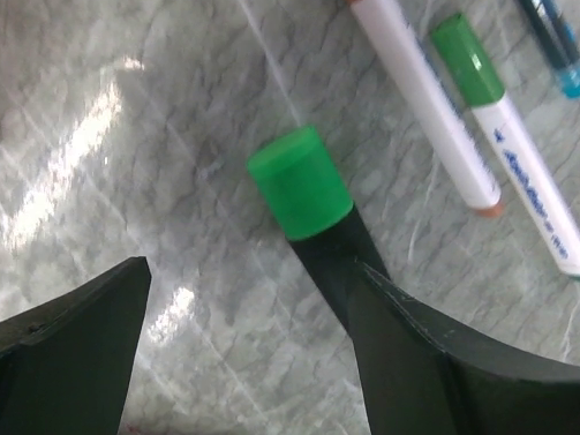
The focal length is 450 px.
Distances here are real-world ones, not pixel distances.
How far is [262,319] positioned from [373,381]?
7.8 centimetres

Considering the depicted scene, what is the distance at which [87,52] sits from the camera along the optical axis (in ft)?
0.457

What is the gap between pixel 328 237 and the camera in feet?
0.517

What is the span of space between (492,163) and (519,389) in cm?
14.0

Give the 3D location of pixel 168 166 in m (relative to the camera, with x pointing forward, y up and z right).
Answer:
(0.157, 0.018, -0.043)

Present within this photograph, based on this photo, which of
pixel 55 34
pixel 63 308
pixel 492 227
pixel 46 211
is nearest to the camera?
pixel 63 308

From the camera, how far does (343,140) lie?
0.162 meters

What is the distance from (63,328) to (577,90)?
17.4 centimetres

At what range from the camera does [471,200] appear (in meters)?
0.171

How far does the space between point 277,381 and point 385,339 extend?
0.110 metres

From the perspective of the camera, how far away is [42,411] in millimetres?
77

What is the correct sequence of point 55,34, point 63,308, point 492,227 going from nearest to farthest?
point 63,308, point 55,34, point 492,227

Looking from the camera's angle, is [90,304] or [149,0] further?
[149,0]

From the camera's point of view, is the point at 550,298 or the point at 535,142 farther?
the point at 550,298

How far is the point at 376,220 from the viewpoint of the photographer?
6.96 inches

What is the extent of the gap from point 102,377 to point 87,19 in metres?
0.106

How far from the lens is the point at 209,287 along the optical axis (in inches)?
7.01

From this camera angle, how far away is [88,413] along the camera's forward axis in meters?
0.098

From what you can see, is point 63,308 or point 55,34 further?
point 55,34

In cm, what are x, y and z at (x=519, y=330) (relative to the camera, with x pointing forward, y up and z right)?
(20.9, -5.1, 10.4)

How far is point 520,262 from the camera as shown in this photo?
0.636ft

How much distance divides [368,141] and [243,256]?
0.064 meters

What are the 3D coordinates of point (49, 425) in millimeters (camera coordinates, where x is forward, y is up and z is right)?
(80, -38, -44)
